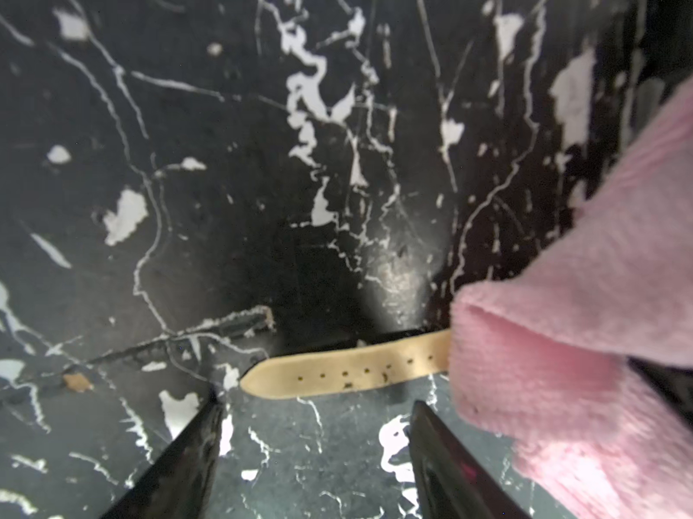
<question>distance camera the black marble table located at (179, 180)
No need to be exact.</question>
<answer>6 centimeters</answer>
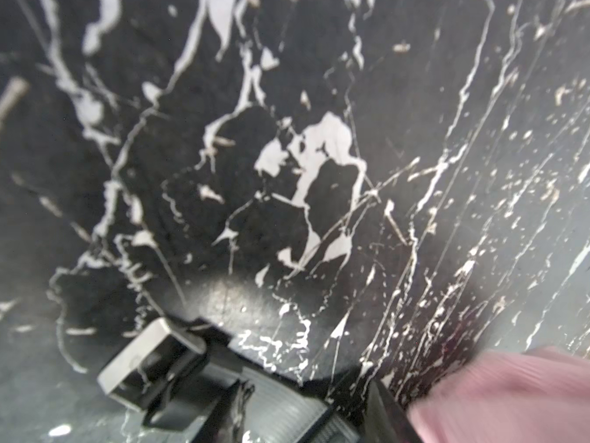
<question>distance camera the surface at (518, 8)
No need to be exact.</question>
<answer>8 centimeters</answer>
